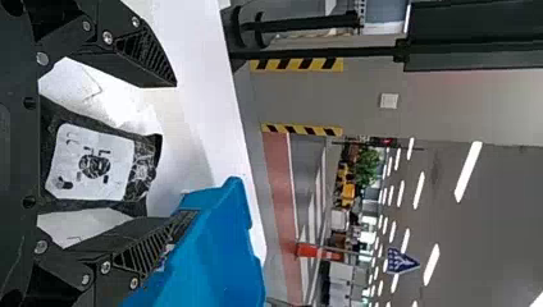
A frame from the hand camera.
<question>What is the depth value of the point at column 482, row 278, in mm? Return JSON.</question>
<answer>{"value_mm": 3639}</answer>
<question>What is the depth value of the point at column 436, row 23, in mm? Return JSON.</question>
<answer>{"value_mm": 1289}</answer>
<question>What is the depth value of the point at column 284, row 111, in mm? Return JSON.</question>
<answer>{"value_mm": 2533}</answer>
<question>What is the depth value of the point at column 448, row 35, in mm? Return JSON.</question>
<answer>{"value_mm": 1277}</answer>
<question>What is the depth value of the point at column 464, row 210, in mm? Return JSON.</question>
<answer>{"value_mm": 4329}</answer>
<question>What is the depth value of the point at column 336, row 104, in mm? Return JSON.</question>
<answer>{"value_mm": 2361}</answer>
